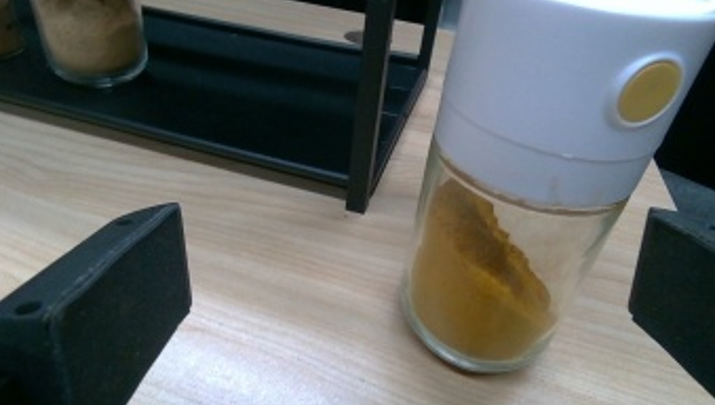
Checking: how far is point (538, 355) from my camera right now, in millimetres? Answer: Its depth is about 151 mm.
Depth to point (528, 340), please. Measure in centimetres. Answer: Somewhere near 13.9 cm.
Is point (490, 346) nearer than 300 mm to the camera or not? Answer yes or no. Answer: yes
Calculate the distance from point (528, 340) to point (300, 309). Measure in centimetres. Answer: About 7.8 cm apart.
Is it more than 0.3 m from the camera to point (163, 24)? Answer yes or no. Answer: yes
